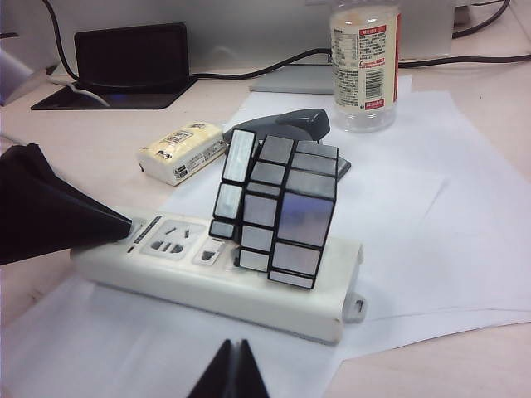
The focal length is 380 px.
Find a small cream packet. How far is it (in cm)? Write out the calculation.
Position in the image: (181, 149)
Endpoints: (145, 174), (221, 133)
Apparent size = √((221 - 145)² + (174 - 133)²) = 86 px
Actual size ≈ 8.9 cm
Distance = focal length × actual size / apparent size = 380 × 8.9 / 86 = 39.3 cm
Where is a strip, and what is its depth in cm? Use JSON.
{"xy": [208, 278], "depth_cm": 22.4}
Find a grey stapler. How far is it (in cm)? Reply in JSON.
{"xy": [286, 124], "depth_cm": 33.4}
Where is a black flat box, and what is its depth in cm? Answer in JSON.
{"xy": [133, 54], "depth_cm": 62.3}
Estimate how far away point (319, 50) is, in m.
0.559
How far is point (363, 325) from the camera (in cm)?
22.2
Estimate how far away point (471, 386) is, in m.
0.186
